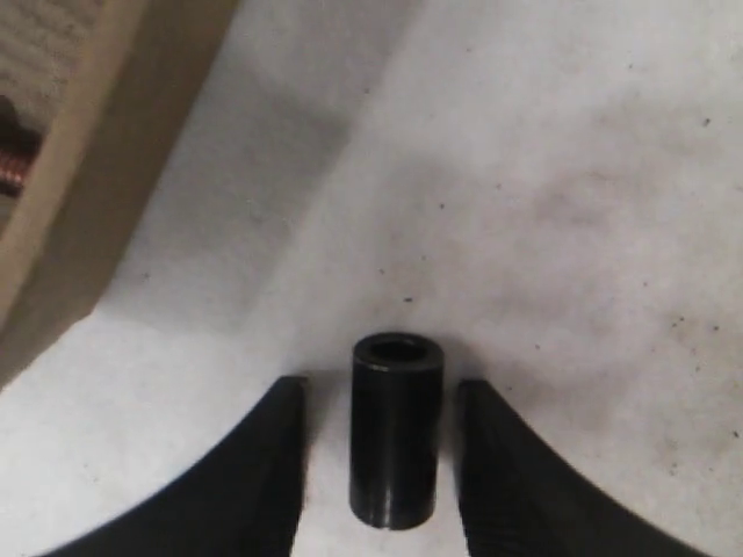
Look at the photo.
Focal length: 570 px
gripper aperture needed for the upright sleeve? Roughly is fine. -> 16 mm
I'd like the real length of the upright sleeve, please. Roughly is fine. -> 37 mm
